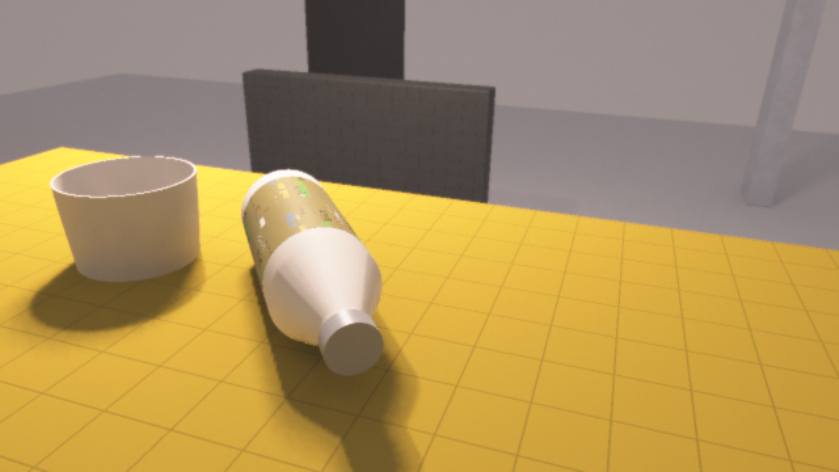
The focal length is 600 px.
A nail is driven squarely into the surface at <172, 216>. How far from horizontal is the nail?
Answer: 4°.
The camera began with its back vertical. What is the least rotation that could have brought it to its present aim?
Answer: 23°.
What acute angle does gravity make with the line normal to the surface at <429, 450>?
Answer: 0°.
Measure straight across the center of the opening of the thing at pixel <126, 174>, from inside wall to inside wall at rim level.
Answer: 3.7 in.
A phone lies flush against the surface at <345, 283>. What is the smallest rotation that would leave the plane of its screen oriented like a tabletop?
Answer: 31°.
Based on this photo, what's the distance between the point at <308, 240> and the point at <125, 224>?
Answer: 6.0 in.
